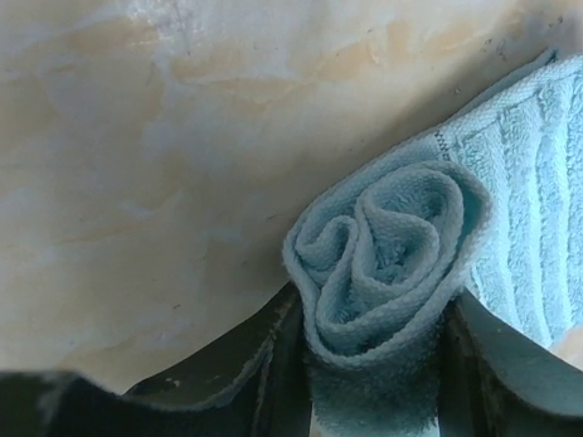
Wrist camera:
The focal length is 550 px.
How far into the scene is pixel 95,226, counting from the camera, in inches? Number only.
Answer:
4
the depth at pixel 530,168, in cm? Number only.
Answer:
17
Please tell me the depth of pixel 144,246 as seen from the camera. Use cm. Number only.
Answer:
12
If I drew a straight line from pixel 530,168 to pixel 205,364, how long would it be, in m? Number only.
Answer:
0.13
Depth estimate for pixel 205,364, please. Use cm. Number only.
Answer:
9
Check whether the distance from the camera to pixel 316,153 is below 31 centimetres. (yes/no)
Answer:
Yes
